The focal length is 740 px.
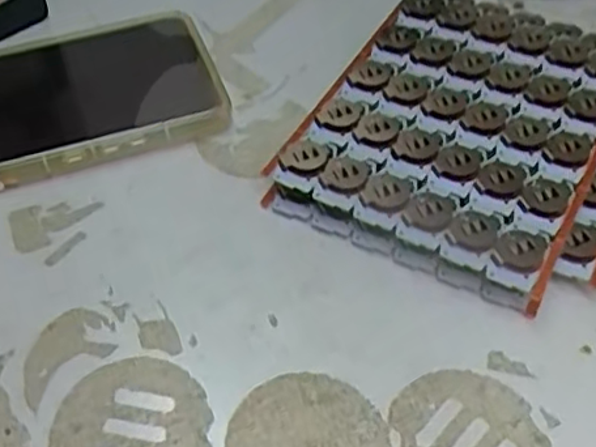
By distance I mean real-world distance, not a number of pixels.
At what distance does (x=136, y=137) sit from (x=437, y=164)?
0.13m

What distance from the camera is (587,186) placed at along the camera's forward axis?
1.005 feet

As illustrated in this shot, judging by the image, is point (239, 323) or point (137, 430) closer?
point (137, 430)

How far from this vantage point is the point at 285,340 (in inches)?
10.77

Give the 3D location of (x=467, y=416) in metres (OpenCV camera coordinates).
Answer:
(0.058, 0.066, 0.257)

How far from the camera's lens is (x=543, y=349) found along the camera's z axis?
0.28m

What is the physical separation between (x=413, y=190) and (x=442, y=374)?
0.245ft

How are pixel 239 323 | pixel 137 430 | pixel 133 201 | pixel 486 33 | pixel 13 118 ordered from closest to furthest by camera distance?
1. pixel 137 430
2. pixel 239 323
3. pixel 133 201
4. pixel 486 33
5. pixel 13 118

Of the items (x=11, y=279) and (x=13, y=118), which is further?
(x=13, y=118)

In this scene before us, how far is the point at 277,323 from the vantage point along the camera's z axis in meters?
0.28

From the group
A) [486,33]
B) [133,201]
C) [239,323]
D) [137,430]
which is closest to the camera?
[137,430]

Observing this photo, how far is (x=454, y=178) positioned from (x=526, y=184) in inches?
1.11

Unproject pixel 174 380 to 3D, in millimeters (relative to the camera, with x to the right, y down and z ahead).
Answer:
(-44, 56, 261)

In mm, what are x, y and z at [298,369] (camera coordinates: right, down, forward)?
(0, 53, 267)

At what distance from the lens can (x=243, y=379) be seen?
0.862 ft

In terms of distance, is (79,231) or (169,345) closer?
(169,345)

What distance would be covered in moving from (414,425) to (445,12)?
0.21 metres

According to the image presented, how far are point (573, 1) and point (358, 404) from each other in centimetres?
26.8

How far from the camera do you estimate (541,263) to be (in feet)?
0.91

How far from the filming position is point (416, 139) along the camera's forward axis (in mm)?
314

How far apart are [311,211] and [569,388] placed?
4.65 inches

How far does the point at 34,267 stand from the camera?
0.29 meters

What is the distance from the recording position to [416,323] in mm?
278
